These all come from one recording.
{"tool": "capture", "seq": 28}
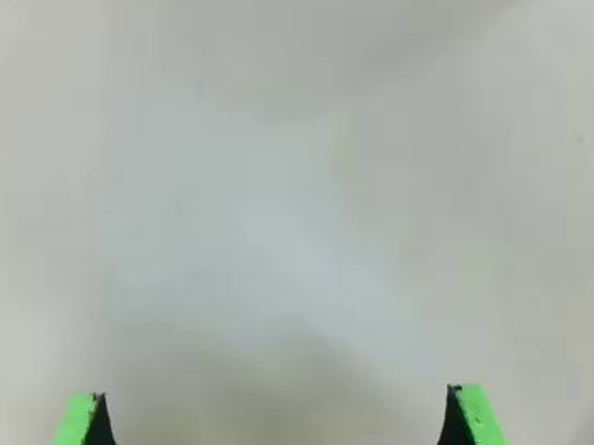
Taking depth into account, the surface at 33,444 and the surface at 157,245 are 4.0 inches apart.
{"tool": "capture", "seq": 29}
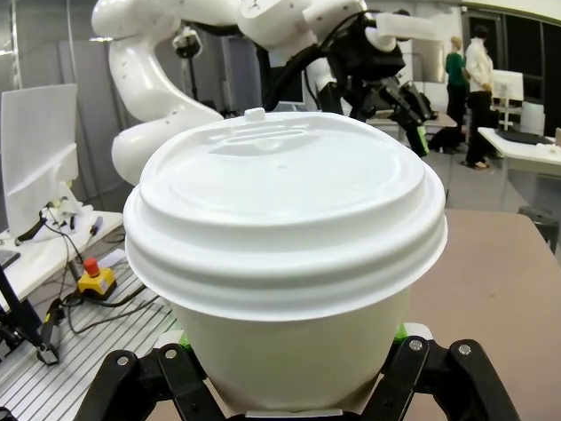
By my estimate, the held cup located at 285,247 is 2.3 inches from the camera.
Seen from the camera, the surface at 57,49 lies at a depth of 107.8 inches.
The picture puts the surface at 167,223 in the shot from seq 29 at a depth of 2.6 inches.
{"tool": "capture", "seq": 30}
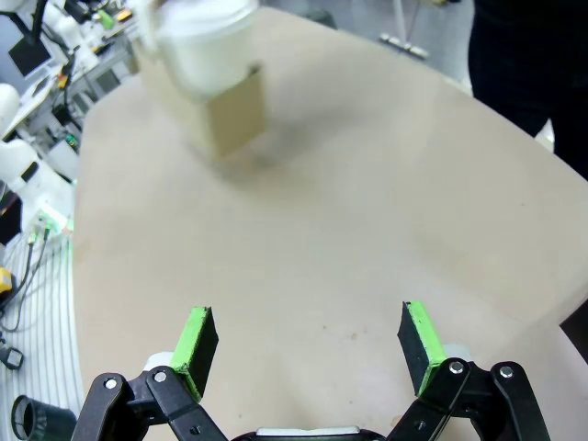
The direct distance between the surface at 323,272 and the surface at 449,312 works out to 4.7 inches.
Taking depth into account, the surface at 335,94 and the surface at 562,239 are 14.1 inches apart.
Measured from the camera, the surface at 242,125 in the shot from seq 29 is 4.1 inches away.
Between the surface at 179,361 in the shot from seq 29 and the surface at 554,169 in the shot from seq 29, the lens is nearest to the surface at 179,361 in the shot from seq 29.
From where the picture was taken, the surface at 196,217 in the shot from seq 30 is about 15.6 inches away.
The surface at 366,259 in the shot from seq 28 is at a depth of 10.3 inches.
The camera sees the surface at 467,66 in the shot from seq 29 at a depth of 122.7 inches.
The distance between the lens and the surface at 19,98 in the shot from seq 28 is 9.4 inches.
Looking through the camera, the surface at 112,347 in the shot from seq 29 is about 22.9 inches away.
